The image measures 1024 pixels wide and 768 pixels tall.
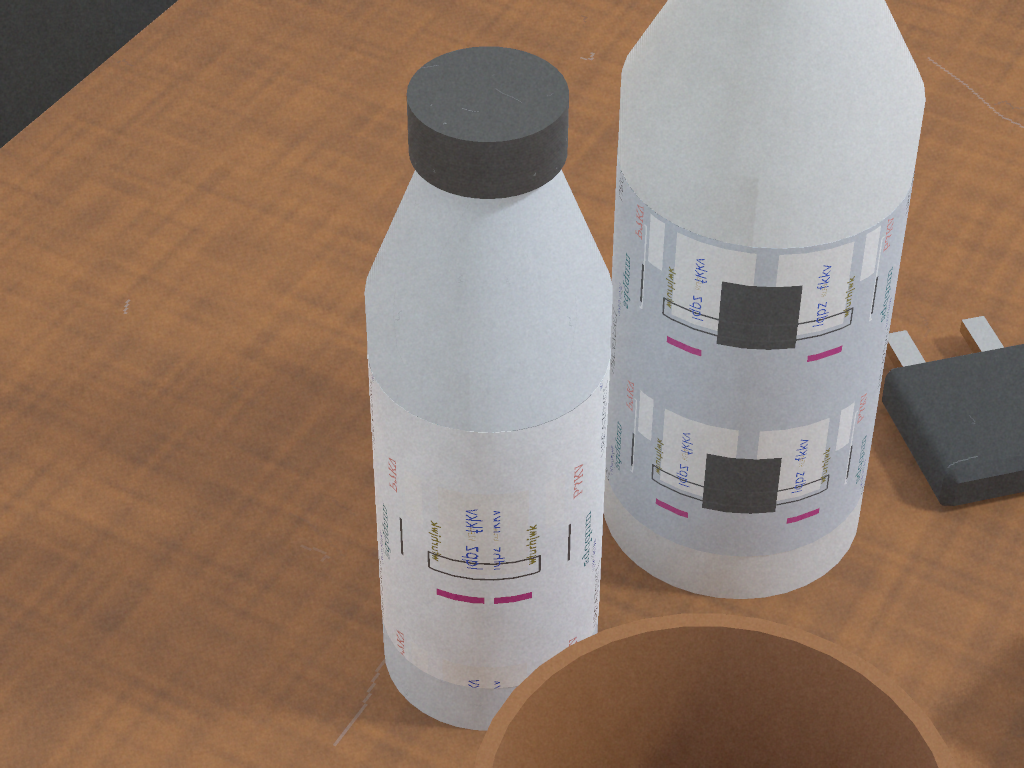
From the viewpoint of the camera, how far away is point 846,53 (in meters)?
0.441

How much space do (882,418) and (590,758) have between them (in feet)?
0.652

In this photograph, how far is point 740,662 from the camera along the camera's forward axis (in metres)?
0.398

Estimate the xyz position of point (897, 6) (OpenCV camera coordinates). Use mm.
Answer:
(123, -120, 714)

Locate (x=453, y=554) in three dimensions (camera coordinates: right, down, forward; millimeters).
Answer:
(-12, 35, 464)

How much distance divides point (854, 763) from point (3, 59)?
134.7 cm

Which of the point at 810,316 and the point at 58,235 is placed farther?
the point at 58,235

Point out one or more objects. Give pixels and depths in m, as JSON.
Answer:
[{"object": "bottle", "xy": [487, 390], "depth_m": 0.431}]

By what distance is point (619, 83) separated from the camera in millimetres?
683

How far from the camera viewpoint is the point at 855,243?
46.2 cm

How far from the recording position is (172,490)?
1.826ft

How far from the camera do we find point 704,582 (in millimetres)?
529

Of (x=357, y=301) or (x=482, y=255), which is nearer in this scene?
(x=482, y=255)

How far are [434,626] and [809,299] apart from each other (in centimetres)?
10.6

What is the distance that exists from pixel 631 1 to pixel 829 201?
0.280 m

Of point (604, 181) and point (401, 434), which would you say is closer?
point (401, 434)

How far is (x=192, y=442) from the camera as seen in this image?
56.9 centimetres

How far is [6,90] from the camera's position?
1.656 m
